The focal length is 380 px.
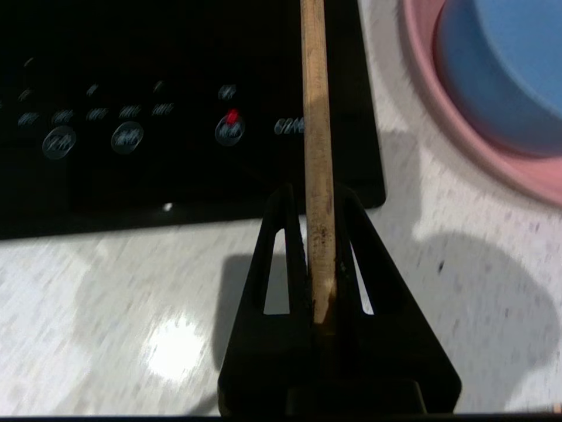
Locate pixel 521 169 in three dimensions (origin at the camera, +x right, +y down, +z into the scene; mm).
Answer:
(113, -20, 178)

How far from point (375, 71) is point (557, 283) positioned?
0.441ft

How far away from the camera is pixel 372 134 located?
0.178 metres

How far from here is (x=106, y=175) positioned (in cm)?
16.7

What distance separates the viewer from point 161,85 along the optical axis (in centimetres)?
17.5

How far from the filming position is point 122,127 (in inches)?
6.72

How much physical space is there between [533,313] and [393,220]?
7.9cm

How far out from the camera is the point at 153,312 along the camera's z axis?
16.6 centimetres

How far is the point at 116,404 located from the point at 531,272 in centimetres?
19.8

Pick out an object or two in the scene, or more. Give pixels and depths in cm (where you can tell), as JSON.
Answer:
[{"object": "black induction hob", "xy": [80, 118], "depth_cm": 17.0}, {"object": "single wooden chopstick", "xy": [314, 118]}]

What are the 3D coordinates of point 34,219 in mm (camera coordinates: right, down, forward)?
(-108, 4, 163)

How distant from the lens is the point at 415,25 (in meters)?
0.173

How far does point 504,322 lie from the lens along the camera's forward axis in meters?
0.176

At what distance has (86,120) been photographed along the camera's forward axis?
170mm

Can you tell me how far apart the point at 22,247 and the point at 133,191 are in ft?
0.183
